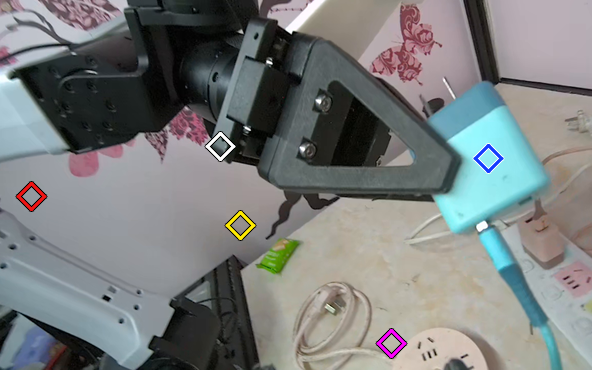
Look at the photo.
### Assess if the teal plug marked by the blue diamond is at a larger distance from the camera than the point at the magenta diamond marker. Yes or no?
no

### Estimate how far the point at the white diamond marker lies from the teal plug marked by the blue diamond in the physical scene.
11.6 centimeters

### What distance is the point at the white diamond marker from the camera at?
16.6 centimeters

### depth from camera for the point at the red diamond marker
66.1 centimeters

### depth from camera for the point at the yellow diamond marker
76.9 centimeters

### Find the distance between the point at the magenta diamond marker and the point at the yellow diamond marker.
43.5 centimeters

